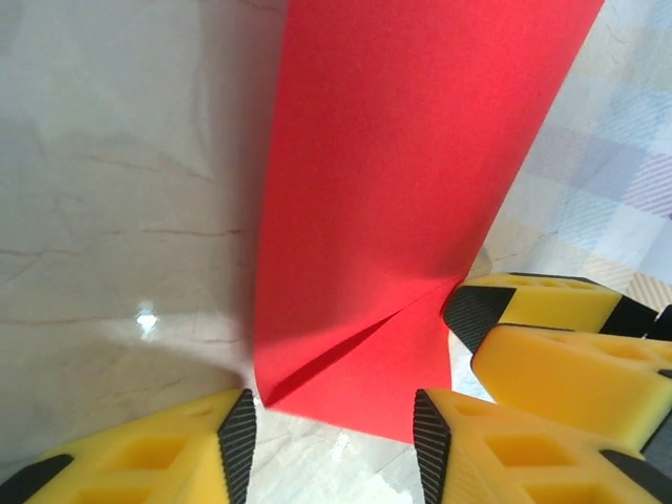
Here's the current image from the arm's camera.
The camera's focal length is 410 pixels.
Q: teleop check: sideways distance from claw to the paper @ x=399, y=189?
A: Right by 1.5 cm.
Q: Along the approach axis only, how far from the fingertips to the paper @ x=399, y=189?
A: 2.3 cm.
